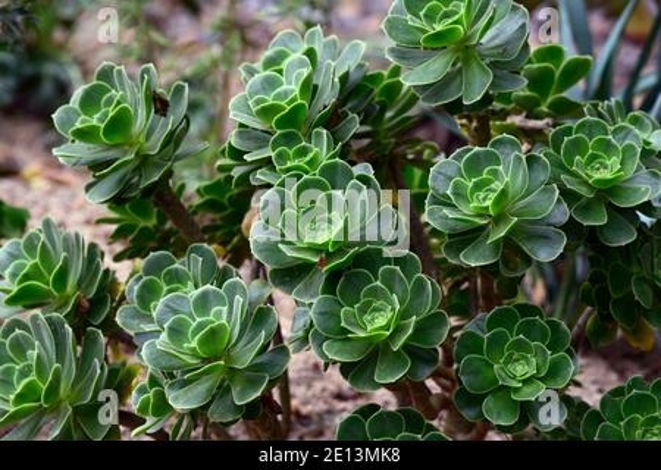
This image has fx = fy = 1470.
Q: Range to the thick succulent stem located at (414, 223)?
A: 1.49 meters
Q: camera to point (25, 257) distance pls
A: 1.44 meters
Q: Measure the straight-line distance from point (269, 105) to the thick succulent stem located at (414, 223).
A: 0.23 meters
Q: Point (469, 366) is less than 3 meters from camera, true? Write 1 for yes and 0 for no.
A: 1
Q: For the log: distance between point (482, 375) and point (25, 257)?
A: 0.46 meters
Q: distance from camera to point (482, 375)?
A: 1.33 meters
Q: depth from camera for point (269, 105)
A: 1.35 meters
